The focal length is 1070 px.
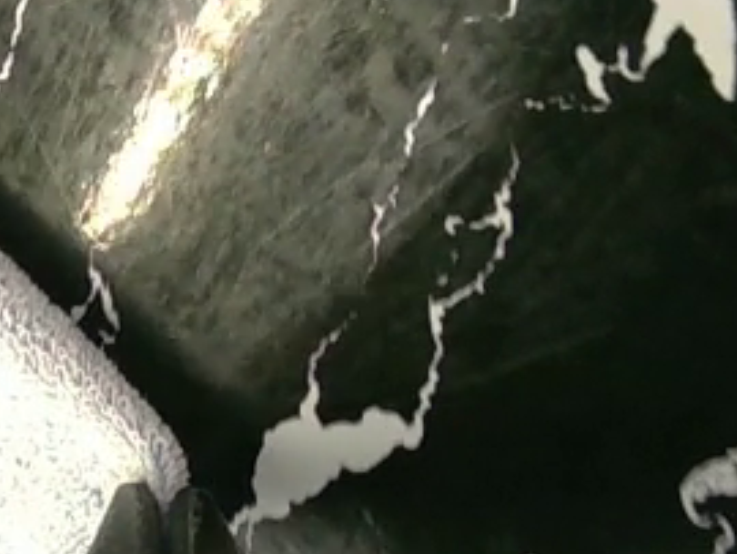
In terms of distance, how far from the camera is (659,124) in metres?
0.12

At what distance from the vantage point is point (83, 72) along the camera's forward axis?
0.463 ft

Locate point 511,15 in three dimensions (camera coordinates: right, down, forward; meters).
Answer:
(0.014, -0.027, 0.120)

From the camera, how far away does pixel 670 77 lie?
0.12m

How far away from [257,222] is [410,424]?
3.2 cm

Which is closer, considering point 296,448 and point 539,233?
point 539,233

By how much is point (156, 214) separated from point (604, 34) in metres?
0.06

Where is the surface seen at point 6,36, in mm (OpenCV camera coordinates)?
(-49, -33, 144)

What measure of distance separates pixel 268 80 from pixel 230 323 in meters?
0.03

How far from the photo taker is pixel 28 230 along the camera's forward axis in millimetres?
152

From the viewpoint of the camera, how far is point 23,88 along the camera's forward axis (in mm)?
145

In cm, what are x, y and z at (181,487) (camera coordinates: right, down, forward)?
(-2.5, 2.9, 14.2)

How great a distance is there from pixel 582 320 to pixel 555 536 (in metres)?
0.03

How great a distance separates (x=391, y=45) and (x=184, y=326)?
0.05 meters

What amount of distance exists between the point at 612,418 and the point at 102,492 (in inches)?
2.61

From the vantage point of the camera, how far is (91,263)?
0.490ft

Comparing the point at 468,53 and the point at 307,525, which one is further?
the point at 307,525

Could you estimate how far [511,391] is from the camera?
132mm

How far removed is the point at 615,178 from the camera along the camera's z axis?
0.12m

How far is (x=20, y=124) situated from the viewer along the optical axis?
14.7 centimetres
